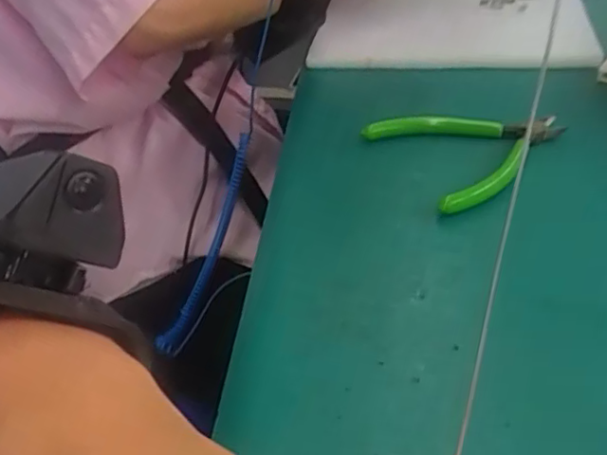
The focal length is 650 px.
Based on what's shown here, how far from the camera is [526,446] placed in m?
0.229

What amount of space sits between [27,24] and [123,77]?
85mm

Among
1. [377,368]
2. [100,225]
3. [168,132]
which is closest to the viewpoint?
[100,225]

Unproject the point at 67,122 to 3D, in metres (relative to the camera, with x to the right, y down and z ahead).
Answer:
(-0.199, -0.089, 0.548)

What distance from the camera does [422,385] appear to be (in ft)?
0.835

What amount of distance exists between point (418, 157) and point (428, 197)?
1.91 inches

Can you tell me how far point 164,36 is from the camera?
42.4cm

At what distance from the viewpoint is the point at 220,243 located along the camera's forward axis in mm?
598

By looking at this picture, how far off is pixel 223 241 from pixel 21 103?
21.2cm

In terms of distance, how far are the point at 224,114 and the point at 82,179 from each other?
0.469 meters

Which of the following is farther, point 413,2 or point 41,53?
point 413,2

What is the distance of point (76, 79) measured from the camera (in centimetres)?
46.0

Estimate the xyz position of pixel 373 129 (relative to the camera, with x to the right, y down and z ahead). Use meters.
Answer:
(0.044, -0.062, 0.411)

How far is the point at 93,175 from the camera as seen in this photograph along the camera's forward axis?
6.80 inches

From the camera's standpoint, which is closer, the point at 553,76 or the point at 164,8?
the point at 164,8

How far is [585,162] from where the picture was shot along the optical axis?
36.3cm

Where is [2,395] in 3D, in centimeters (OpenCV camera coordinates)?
(-7.2, 4.1, 15.6)

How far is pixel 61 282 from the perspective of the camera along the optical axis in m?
0.183

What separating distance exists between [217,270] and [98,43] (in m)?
0.225

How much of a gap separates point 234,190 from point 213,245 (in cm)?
6.6

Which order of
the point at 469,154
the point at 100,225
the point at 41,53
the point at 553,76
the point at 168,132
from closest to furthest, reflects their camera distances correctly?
the point at 100,225 < the point at 469,154 < the point at 553,76 < the point at 41,53 < the point at 168,132

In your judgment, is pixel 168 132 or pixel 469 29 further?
pixel 168 132

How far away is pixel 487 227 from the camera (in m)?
0.328
